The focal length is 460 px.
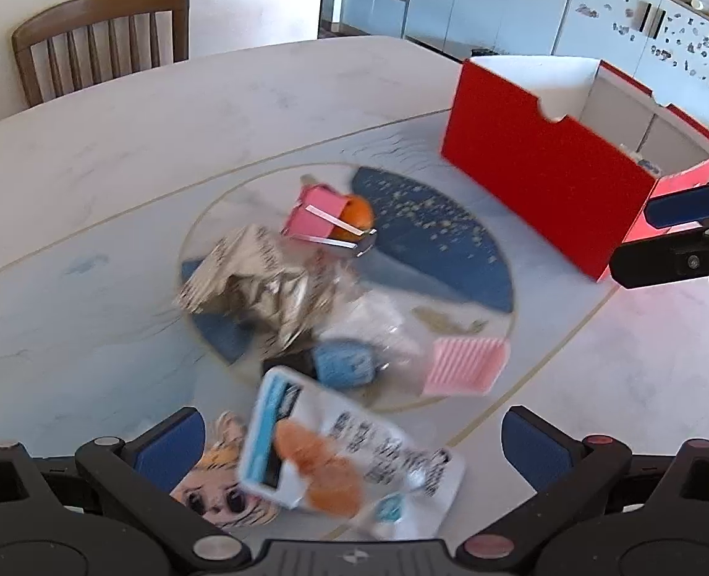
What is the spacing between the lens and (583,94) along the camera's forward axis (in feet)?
1.71

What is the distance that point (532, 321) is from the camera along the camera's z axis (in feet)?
0.99

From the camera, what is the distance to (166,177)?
35.1 cm

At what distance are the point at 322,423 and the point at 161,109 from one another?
37.7 centimetres

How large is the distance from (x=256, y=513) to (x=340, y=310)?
11.4 centimetres

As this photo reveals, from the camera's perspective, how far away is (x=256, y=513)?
0.18 metres

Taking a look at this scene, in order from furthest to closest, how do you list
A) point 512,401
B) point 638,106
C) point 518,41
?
1. point 518,41
2. point 638,106
3. point 512,401

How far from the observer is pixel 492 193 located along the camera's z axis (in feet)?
1.31

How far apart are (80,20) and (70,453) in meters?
1.02

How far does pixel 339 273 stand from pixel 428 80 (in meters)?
0.40

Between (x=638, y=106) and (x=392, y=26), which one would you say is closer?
(x=638, y=106)

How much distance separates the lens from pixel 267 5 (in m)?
1.17

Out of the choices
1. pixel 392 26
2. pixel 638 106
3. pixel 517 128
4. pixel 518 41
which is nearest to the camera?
pixel 517 128

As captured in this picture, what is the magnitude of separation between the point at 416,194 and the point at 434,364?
182 mm

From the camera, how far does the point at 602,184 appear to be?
30.8 cm

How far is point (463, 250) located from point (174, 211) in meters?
0.22

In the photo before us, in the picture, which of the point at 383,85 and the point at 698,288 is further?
the point at 383,85

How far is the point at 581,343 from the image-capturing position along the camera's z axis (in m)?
0.29

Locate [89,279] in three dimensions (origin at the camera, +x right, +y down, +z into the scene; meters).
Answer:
(-0.176, -0.007, 0.271)

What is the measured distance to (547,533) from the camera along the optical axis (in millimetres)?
59

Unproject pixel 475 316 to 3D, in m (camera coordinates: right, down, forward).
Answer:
(0.079, 0.018, 0.297)

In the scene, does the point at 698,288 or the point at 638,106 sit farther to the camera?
the point at 638,106

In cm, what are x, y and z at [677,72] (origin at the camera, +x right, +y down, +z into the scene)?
(134.8, -92.0, 142.3)
